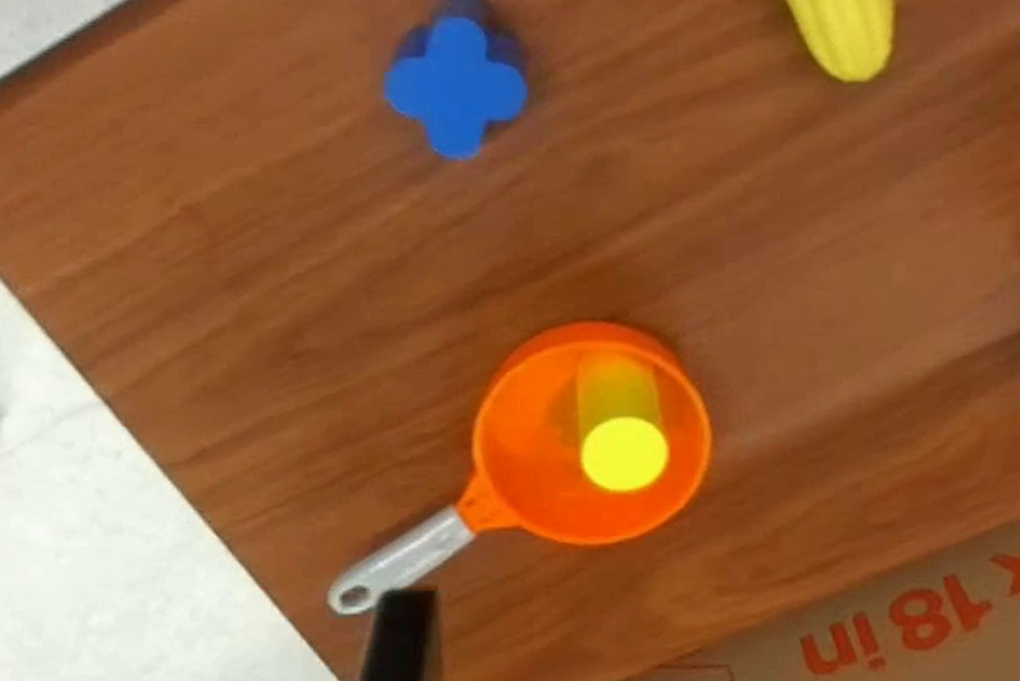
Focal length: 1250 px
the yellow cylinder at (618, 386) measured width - 1.2 in
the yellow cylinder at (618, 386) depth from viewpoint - 18.0 in
